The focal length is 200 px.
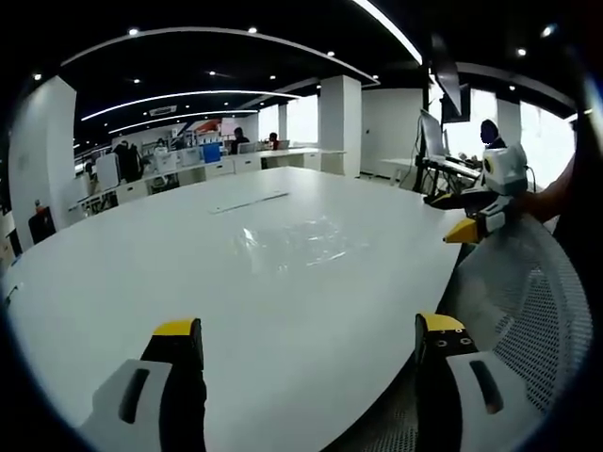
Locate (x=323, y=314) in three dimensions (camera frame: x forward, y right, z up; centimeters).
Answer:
(22.5, 1.9, -10.7)

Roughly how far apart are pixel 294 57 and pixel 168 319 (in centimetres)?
459.0

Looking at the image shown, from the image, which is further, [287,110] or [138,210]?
[287,110]

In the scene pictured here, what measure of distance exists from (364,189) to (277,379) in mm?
760

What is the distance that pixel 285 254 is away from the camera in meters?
0.35

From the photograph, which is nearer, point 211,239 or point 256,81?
point 211,239

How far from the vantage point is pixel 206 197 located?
28.33 inches

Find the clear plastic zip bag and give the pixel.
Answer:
[297, 240]

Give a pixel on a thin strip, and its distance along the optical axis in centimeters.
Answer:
(250, 202), 63.3 centimeters

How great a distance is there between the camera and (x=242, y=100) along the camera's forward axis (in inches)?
213.47

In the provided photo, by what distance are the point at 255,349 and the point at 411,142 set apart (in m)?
4.96

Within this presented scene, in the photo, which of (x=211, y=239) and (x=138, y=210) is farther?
(x=138, y=210)

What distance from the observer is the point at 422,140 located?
0.82 meters

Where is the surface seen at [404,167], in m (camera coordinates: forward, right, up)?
(2.104, 1.156, 0.711)

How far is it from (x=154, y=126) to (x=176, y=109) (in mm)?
1080

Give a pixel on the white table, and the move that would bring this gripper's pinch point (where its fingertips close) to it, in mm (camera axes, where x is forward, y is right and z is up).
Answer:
[141, 273], offset (146, -308, -37)

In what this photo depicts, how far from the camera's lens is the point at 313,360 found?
16.8 centimetres

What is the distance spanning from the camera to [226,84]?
395.1 cm

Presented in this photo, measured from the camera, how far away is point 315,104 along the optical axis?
505.7 cm

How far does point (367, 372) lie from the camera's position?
0.489ft
